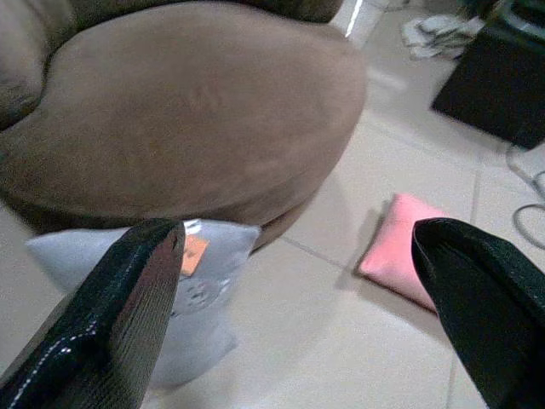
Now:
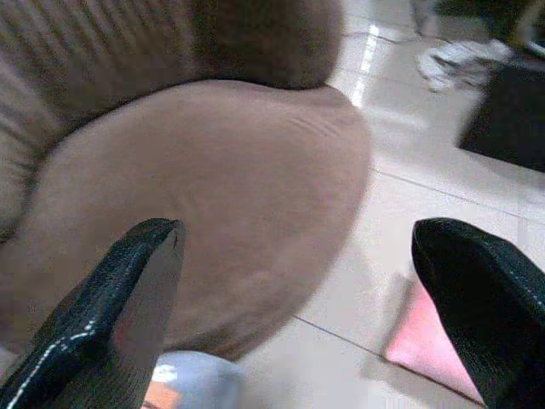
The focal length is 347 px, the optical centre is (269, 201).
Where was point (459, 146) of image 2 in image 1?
[432, 107]
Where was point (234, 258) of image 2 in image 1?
[251, 145]
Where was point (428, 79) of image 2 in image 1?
[411, 47]
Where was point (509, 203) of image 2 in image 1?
[470, 160]
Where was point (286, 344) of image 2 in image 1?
[271, 258]
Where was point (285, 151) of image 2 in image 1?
[296, 66]
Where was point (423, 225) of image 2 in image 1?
on the gripper
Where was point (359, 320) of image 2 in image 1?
[337, 243]
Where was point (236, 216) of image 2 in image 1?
[253, 111]
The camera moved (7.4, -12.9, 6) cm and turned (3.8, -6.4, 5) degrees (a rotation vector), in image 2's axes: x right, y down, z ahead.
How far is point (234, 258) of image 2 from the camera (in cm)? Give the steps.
Same point in image 1: (251, 145)
Lens distortion: small
With the camera's turn undone = (251, 145) rotated by (-3.8, 6.4, -5) degrees = (286, 168)
Shift in y = 168 − 258 = -90 px
Pixels from centre = 168 − 201 = -33 px
Depth = (focal length × move down − pixels from centre × move ahead) / shift = (347 × (-12.9) − (-33) × 6) / (-90) = (-4476.3 − (-198)) / (-90) = -4278.3 / (-90) = 47.5 cm
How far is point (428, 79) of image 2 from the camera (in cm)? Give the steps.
Same point in image 1: (411, 47)
Lens distortion: small
With the camera's turn undone = (411, 47) rotated by (-3.8, 6.4, -5) degrees = (440, 53)
Shift in y = 53 − 79 = -26 px
Pixels from centre = 53 − 201 = -148 px
Depth = (focal length × move down − pixels from centre × move ahead) / shift = (347 × (-12.9) − (-148) × 6) / (-26) = (-4476.3 − (-888)) / (-26) = -3588.3 / (-26) = 138.0 cm
